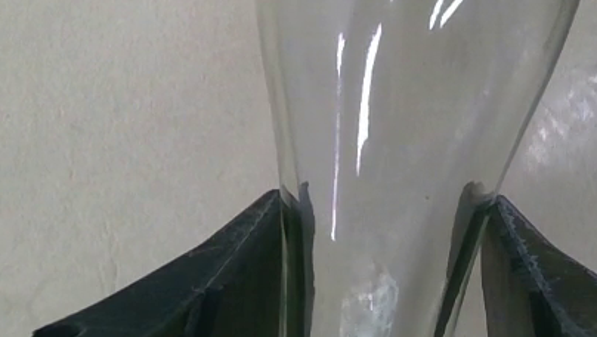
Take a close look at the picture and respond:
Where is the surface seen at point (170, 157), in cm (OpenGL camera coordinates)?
(-4.5, 0.5, -24.5)

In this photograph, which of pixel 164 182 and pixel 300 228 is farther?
pixel 164 182

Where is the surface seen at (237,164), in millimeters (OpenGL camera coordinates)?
(-21, 2, -236)

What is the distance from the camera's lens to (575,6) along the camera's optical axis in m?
0.20

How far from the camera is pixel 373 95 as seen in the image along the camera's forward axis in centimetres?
17.2

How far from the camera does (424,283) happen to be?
6.56 inches

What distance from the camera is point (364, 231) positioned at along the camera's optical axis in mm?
169

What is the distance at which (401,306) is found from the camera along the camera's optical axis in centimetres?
16.7

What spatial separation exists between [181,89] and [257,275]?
0.474 ft

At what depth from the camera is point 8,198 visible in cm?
26.7

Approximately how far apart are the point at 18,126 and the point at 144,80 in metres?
0.05

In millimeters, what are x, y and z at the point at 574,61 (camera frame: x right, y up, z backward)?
(91, 35, -197)

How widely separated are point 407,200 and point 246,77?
9.3cm

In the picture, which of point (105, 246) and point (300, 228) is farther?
point (105, 246)

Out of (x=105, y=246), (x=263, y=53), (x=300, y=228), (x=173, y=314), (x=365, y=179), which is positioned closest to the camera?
(x=173, y=314)

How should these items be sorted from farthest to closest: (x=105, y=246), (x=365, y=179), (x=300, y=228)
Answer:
(x=105, y=246), (x=365, y=179), (x=300, y=228)

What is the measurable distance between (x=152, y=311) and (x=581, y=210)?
0.15 m

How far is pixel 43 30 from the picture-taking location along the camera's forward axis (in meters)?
0.27

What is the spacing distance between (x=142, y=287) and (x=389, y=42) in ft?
0.33

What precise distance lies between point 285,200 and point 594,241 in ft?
0.36

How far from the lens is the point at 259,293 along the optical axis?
0.12 meters

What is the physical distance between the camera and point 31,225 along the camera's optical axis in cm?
26.3

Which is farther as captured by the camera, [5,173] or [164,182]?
[5,173]
